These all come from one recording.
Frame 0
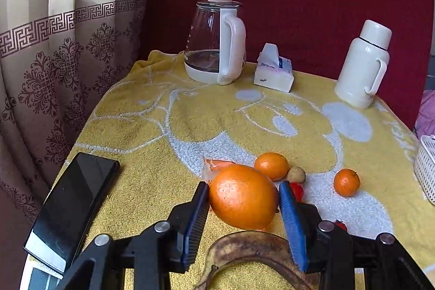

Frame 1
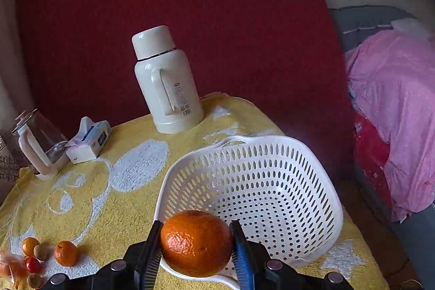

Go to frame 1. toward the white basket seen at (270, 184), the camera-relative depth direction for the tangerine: farther
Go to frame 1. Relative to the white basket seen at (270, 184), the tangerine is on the left in the image.
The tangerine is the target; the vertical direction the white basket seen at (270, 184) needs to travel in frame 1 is down.
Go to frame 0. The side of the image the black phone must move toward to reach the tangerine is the right.
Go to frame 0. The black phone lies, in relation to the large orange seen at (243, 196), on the left side of it in the image.
